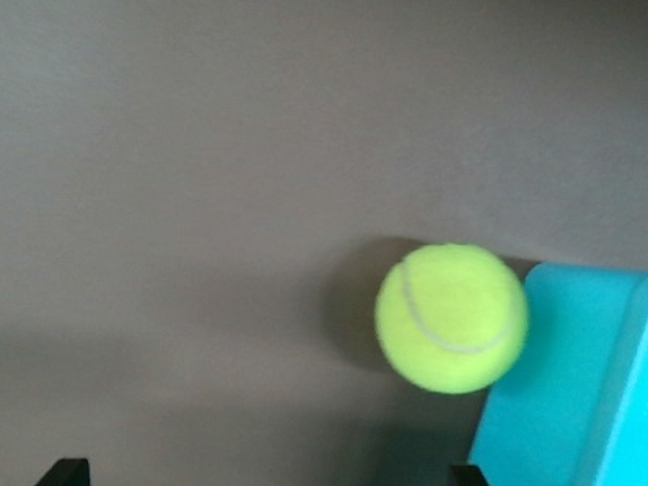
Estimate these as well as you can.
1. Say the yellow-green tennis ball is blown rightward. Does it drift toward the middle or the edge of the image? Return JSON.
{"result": "the edge"}
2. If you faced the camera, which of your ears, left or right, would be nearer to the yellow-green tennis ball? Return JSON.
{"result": "left"}
